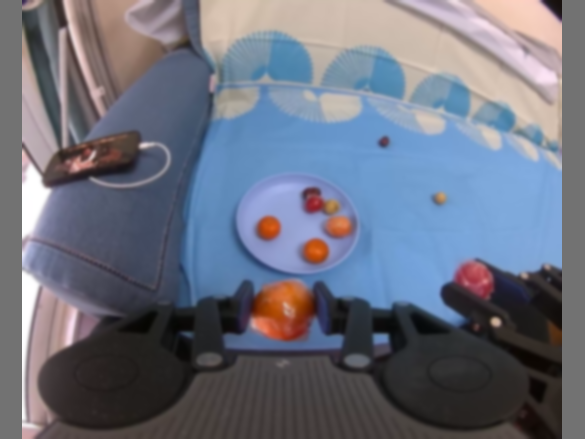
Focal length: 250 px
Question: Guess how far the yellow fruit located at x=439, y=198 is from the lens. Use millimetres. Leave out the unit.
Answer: 452

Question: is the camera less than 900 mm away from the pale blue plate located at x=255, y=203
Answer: Yes.

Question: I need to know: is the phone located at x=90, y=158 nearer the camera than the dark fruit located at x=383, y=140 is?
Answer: Yes.

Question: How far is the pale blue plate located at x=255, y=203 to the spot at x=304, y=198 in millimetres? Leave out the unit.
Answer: 87

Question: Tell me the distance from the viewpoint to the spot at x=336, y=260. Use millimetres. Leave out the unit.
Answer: 364

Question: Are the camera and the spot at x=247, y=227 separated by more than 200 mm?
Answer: Yes.

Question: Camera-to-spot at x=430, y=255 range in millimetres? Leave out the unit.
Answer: 390

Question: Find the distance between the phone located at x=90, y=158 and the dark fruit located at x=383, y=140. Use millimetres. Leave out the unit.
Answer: 589

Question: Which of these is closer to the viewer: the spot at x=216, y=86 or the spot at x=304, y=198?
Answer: spot at x=304, y=198

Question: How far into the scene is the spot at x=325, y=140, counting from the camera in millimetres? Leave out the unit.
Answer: 557

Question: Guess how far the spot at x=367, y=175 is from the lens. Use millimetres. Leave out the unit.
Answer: 497

